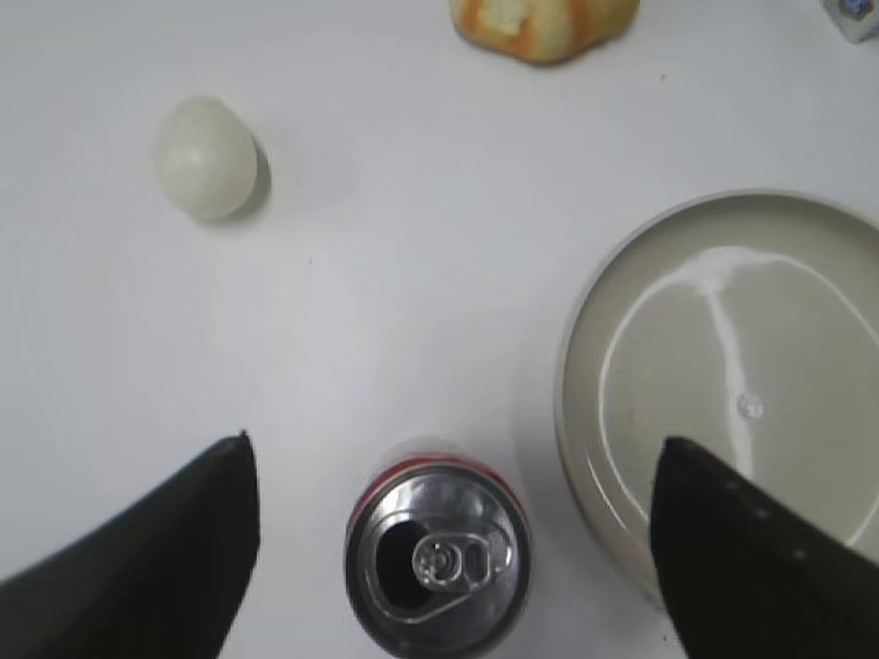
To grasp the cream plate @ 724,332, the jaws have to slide right.
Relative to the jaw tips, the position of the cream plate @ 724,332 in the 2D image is higher.
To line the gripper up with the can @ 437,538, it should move 0.3 cm to the left and 5.7 cm down.
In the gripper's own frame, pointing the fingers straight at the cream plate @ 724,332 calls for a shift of 14.0 cm to the right and 6.2 cm down.
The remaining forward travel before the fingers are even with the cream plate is 21.4 cm.
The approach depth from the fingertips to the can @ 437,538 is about 5.4 cm.
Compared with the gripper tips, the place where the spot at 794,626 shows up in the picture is lower.
